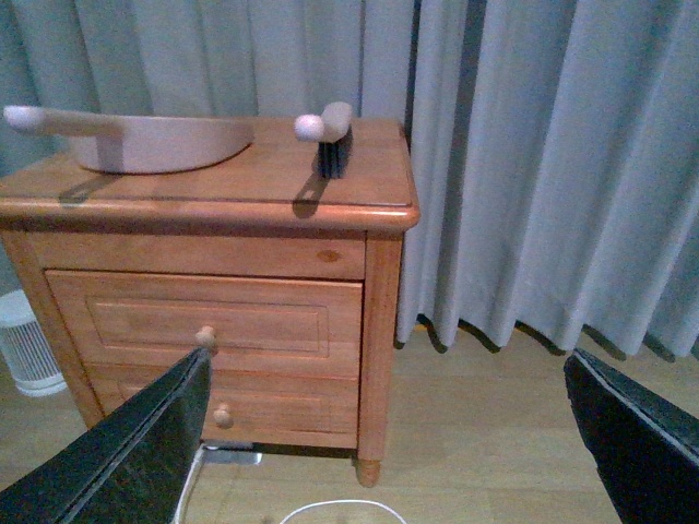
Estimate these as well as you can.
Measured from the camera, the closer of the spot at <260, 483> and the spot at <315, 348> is the spot at <315, 348>.
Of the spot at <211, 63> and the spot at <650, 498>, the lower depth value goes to the spot at <650, 498>.
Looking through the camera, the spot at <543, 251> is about 89.2 cm away.
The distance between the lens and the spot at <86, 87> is 75.5 cm.
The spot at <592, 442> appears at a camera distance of 9.1 cm.
